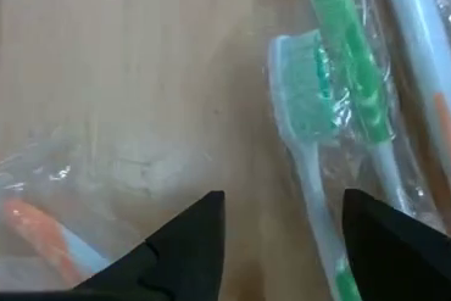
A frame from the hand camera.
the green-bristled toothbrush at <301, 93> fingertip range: 0.032 metres.
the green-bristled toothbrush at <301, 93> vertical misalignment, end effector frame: 0.031 metres up.
